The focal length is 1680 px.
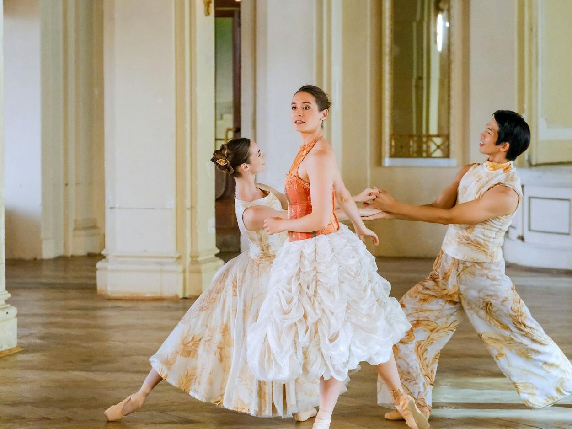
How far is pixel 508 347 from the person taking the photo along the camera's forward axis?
7.26m

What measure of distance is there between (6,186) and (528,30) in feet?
19.3

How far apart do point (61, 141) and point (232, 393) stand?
1245cm

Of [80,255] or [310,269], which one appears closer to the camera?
[310,269]

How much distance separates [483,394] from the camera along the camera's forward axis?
8.04 metres

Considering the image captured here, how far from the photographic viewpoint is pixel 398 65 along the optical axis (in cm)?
1857

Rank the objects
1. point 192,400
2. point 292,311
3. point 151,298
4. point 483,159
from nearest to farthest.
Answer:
point 292,311
point 192,400
point 151,298
point 483,159

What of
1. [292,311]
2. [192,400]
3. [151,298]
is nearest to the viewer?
[292,311]

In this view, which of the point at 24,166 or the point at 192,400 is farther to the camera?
the point at 24,166

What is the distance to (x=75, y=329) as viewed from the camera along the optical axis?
11124mm

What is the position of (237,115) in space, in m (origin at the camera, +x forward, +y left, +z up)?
(21.10, 0.60, 1.24)

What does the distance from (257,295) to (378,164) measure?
39.1 ft

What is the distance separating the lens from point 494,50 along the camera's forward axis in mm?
17891

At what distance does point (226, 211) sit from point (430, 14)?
4.33 m

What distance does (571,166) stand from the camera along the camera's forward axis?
1834 centimetres

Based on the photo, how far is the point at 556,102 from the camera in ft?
65.2

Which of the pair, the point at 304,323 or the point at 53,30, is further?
the point at 53,30

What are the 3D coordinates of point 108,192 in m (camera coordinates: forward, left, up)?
(13.59, 1.44, 0.18)

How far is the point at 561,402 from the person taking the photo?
305 inches

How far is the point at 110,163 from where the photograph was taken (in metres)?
13.5

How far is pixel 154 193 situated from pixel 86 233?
6.10m

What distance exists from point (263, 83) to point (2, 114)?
8275 mm

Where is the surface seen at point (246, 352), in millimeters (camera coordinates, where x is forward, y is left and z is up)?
(6849, 162, -564)
